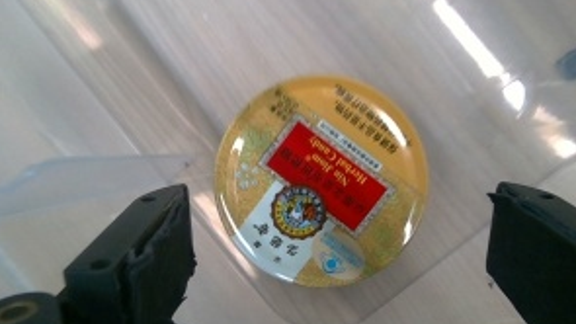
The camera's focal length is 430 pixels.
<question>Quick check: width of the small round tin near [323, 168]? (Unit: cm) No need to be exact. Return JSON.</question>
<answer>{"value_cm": 7}</answer>
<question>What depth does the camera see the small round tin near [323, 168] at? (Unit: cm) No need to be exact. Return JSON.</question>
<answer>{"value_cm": 14}</answer>
